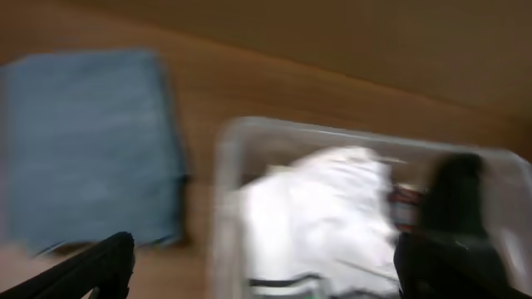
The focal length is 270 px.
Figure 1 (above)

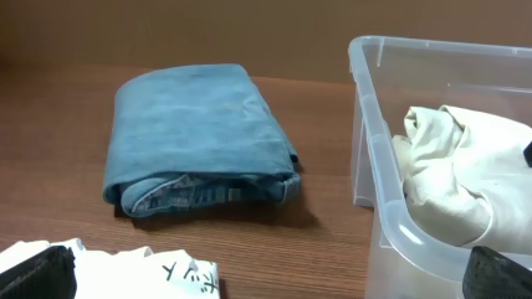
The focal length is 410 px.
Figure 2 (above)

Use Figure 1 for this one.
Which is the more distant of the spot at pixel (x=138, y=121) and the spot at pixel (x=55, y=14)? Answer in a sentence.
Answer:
Depth comparison of the spot at pixel (x=138, y=121) and the spot at pixel (x=55, y=14): the farther is the spot at pixel (x=55, y=14).
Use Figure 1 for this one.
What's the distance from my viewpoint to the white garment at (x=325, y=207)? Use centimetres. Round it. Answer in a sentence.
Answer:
The camera depth at the white garment at (x=325, y=207) is 27 cm.
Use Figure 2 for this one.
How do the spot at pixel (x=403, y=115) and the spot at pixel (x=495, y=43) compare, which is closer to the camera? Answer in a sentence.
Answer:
Measured from the camera, the closer of the spot at pixel (x=403, y=115) and the spot at pixel (x=495, y=43) is the spot at pixel (x=403, y=115).
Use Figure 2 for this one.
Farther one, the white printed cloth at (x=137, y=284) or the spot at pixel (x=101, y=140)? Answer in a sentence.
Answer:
Of the two, the white printed cloth at (x=137, y=284) and the spot at pixel (x=101, y=140), the farther is the spot at pixel (x=101, y=140).
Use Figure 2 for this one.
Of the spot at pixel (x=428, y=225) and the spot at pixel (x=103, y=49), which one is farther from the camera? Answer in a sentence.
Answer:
Ranking the spot at pixel (x=103, y=49) and the spot at pixel (x=428, y=225) by depth, the farther comes out as the spot at pixel (x=103, y=49).
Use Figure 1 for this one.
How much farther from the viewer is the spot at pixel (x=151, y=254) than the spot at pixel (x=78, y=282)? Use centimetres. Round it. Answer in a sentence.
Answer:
From the camera, the spot at pixel (x=151, y=254) is more distant than the spot at pixel (x=78, y=282) by 25 cm.
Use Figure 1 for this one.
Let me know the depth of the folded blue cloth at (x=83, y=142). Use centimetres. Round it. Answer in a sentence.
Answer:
Measured from the camera, the folded blue cloth at (x=83, y=142) is 29 cm away.
